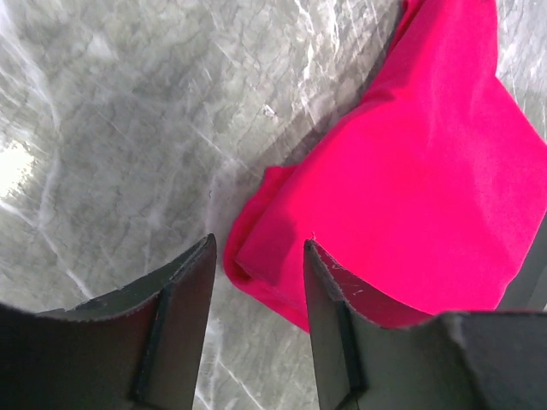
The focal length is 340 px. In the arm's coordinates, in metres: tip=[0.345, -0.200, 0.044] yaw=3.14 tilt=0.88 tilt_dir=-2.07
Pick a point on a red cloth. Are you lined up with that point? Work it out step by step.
Red cloth: at (422, 191)
Where the gripper would land if lowered straight down: (252, 243)
Offset right in the image ≈ 0.113 m
Offset up in the image ≈ 0.020 m
Image right, in the arm's axes = (cos(yaw), sin(yaw)) = (cos(3.14), sin(3.14)) = (-1.000, 0.002)
Image up, in the arm's axes = (-sin(yaw), cos(yaw)) = (-0.002, -1.000)
Move = offset right * image right + offset up * image up = 0.113 * (-1.000, 0.002) + 0.020 * (-0.002, -1.000) = (-0.113, -0.020) m
Target = tip + move = (0.345, -0.200) + (-0.113, -0.020) = (0.232, -0.220) m
Length of the move = sqrt((-0.113)^2 + (-0.020)^2) = 0.115 m
Lined up (within 0.02 m)? 0.115 >= 0.02, so no
